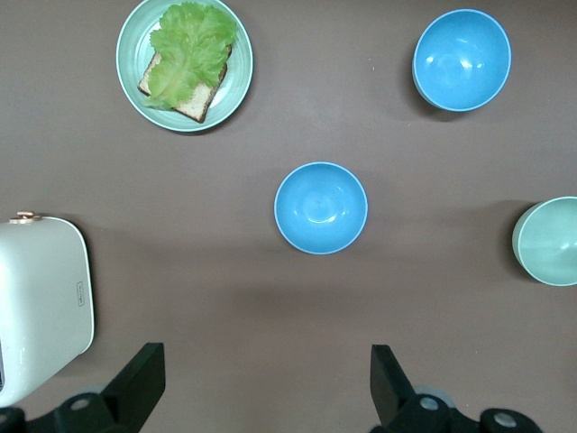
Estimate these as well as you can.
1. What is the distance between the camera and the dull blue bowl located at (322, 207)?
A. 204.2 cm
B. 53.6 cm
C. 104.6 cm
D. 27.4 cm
B
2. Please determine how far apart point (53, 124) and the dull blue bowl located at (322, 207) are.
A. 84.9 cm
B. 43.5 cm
B
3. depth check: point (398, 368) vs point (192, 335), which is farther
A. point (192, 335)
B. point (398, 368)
A
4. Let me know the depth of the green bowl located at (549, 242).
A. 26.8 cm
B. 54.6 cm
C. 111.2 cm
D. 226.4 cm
B
